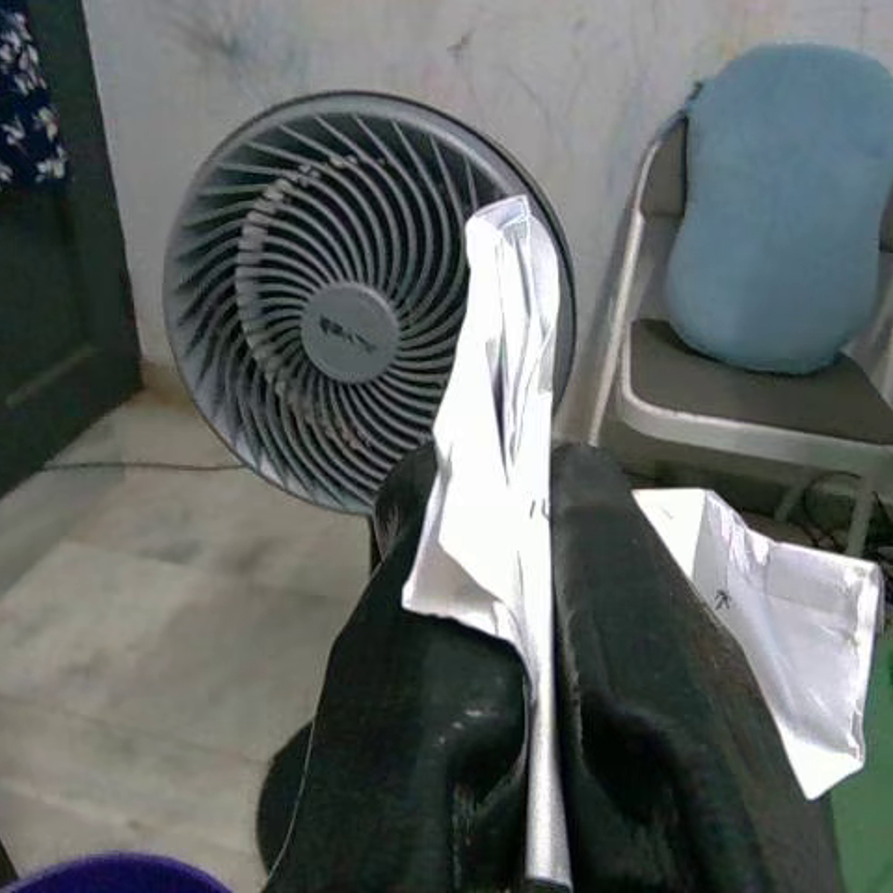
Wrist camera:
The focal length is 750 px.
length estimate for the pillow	0.428 m
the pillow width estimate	0.249 m
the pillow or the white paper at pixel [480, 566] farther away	The pillow
